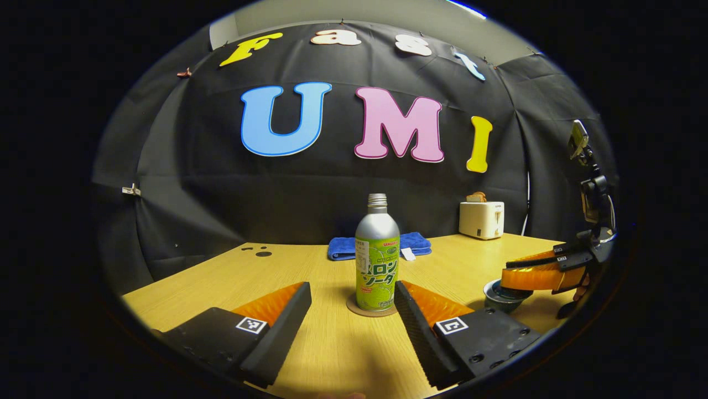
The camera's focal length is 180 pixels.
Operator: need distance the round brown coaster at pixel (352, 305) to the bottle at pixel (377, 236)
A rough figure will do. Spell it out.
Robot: fifteen centimetres
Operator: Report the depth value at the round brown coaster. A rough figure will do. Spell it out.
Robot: twenty-five centimetres
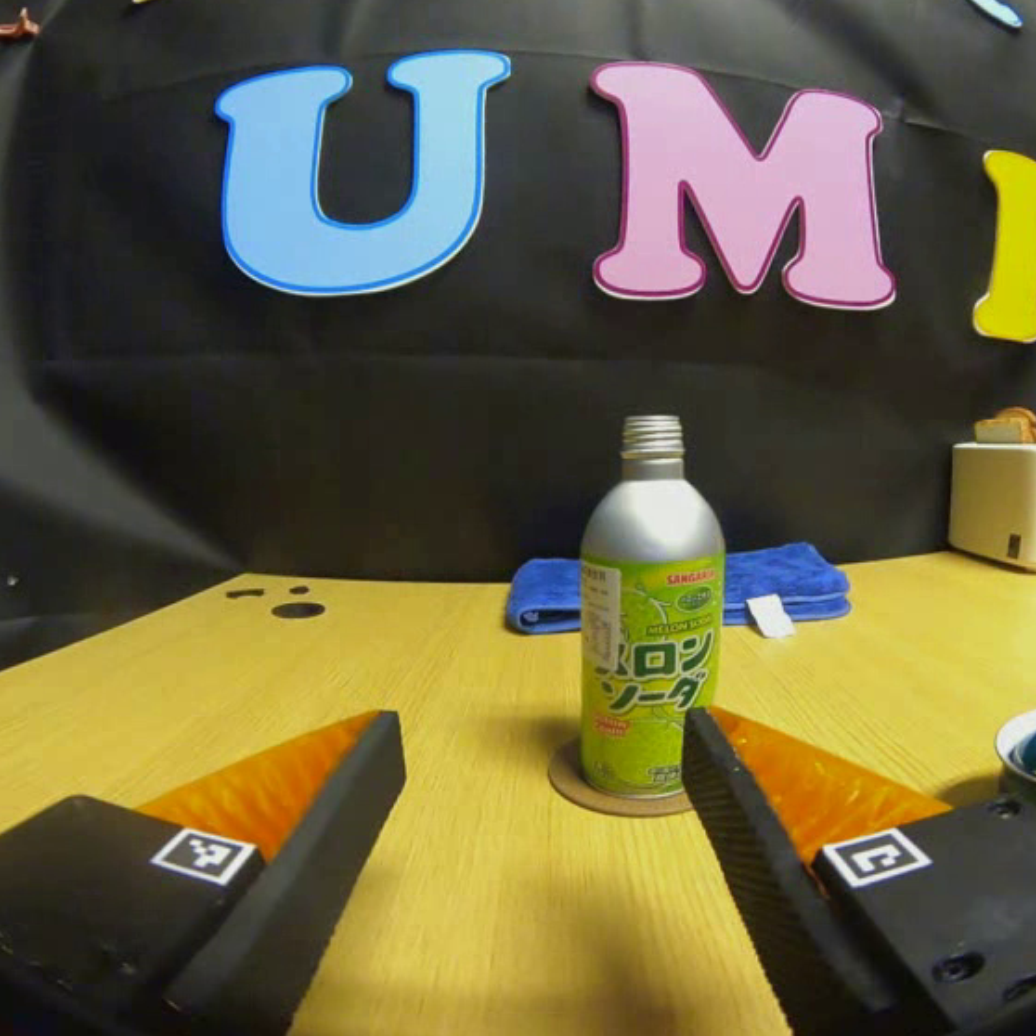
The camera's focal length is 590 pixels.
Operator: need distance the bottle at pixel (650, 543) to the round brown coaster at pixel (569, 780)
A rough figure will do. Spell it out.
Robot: sixteen centimetres
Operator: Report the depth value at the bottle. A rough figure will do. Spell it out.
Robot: twenty-three centimetres
